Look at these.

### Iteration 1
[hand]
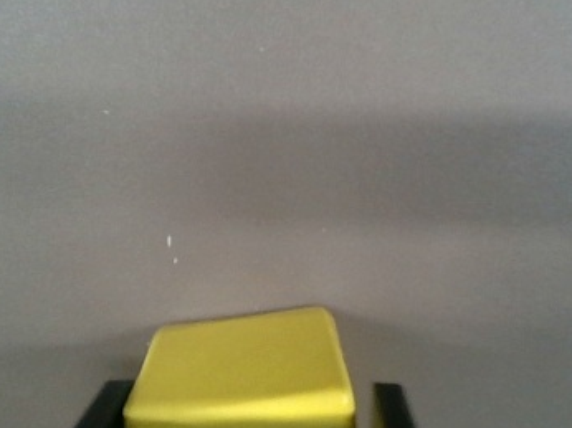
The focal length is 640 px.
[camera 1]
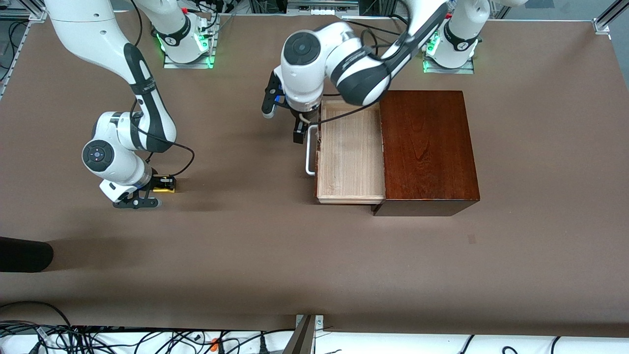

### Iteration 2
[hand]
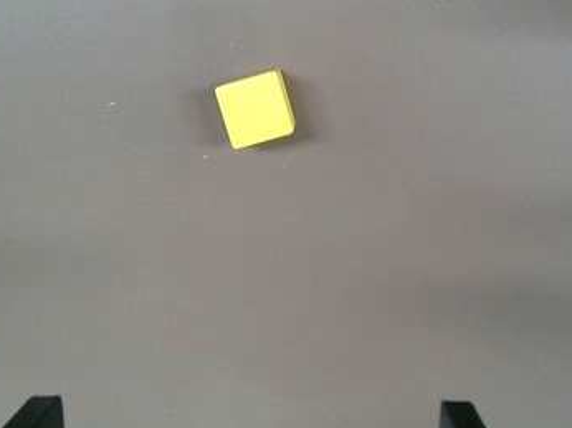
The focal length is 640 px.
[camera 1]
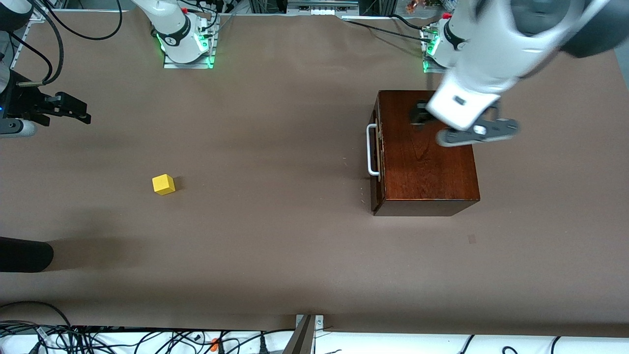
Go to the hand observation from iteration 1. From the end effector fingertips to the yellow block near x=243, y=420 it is 3cm.
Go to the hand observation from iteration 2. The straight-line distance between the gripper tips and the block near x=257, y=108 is 35cm.
